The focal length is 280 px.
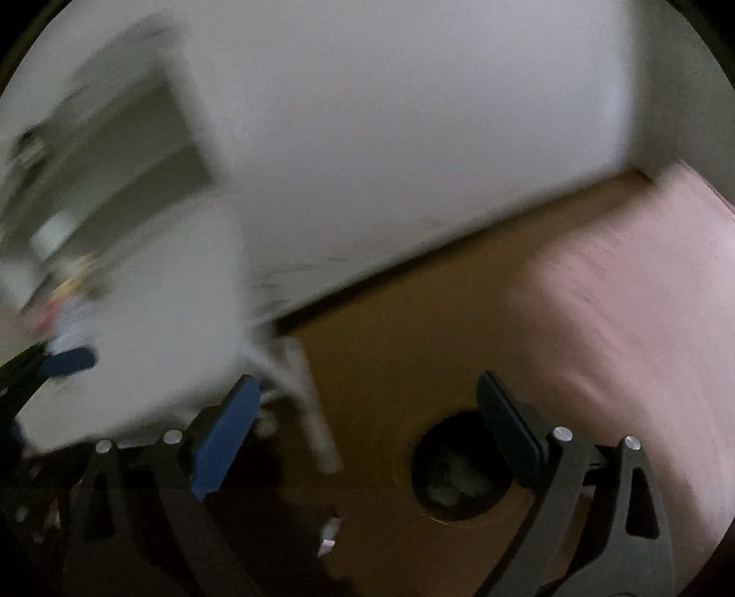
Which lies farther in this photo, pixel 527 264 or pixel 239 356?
pixel 527 264

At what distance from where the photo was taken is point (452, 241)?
44.98 inches

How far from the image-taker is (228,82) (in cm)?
39.9

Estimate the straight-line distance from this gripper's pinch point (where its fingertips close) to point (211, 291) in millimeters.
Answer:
209

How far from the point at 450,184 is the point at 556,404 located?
774mm

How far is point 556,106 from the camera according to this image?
787mm

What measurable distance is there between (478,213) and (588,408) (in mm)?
888

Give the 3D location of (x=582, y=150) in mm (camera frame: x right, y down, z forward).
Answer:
(1144, -804, 1023)

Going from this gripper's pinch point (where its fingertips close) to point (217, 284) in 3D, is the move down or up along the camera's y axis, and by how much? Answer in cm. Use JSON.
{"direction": "up", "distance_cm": 5.4}

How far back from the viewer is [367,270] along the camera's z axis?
3.383 ft

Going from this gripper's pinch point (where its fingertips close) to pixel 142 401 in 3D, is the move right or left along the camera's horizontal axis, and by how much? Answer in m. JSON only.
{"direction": "left", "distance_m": 0.206}

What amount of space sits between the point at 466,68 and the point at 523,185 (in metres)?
0.619

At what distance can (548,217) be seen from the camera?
1.182m

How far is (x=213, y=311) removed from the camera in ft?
0.772

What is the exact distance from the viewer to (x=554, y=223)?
3.769 feet

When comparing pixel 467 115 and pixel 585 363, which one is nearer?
pixel 585 363

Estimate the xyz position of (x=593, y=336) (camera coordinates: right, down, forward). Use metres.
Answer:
(0.402, 0.064, 0.386)

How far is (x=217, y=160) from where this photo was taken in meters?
0.516

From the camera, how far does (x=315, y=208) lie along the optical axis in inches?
30.31

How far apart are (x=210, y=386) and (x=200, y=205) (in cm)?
39.2

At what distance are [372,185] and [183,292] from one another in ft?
2.164

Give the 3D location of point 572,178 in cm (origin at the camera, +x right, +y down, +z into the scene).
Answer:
(110.7, -66.6, 113.2)

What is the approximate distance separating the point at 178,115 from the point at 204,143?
101 millimetres

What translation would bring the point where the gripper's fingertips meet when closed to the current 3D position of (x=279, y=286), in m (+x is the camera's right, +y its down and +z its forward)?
(-0.307, -0.086, 0.817)

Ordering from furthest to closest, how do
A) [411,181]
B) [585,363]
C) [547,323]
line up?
[411,181]
[547,323]
[585,363]

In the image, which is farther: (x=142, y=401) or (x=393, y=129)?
(x=393, y=129)

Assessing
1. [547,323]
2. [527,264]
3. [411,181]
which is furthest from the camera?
[527,264]
